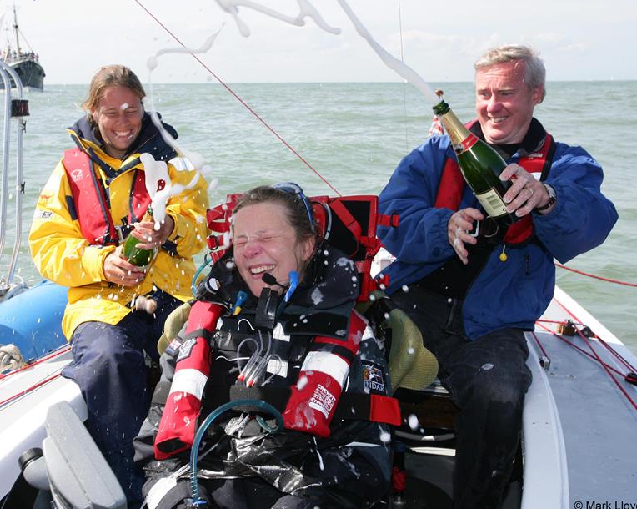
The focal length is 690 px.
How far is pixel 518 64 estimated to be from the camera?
2539 mm

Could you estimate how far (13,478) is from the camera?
194 cm

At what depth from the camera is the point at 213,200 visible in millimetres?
7553

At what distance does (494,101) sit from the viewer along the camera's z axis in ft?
8.39

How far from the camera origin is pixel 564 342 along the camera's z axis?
11.3ft

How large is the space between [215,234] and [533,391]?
65.0 inches

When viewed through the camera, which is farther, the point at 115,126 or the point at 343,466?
the point at 115,126

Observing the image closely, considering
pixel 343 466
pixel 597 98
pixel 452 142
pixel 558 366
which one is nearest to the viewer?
pixel 343 466

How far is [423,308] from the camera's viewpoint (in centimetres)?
265

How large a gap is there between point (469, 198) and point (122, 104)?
4.72 ft

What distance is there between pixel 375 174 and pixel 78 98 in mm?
27654

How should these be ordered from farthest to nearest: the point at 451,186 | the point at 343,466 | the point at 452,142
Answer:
the point at 451,186
the point at 452,142
the point at 343,466

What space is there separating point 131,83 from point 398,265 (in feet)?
4.33

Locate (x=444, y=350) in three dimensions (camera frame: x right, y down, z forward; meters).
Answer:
(0.47, 0.35, 2.54)

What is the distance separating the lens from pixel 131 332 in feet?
8.47

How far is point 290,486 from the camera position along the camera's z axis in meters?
1.71

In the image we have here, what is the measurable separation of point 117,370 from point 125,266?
0.40 m

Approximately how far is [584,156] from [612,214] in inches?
9.8

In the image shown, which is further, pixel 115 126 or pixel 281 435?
pixel 115 126

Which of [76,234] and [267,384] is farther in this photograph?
[76,234]

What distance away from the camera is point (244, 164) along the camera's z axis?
8.49 meters

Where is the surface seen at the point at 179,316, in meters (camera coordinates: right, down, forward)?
(-0.44, 0.20, 2.19)

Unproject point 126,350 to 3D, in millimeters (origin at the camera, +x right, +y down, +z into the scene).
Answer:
(-673, 337, 2409)
